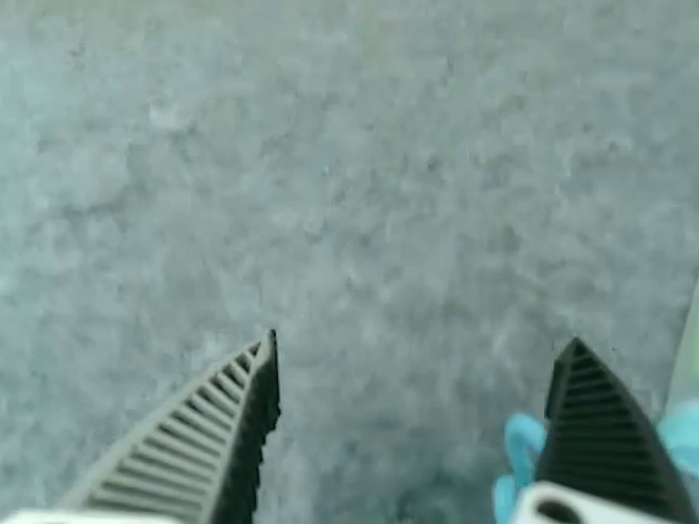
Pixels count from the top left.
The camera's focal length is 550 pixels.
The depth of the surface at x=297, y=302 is 21.2 cm.
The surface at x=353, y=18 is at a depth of 29.5 cm.
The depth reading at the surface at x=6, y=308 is 21.9 cm.
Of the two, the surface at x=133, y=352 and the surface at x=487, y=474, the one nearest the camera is the surface at x=487, y=474.
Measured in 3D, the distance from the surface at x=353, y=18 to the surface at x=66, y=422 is 23.6 cm.
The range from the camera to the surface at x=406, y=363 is 19.7 cm.
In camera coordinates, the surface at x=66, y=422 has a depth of 19.4 cm.
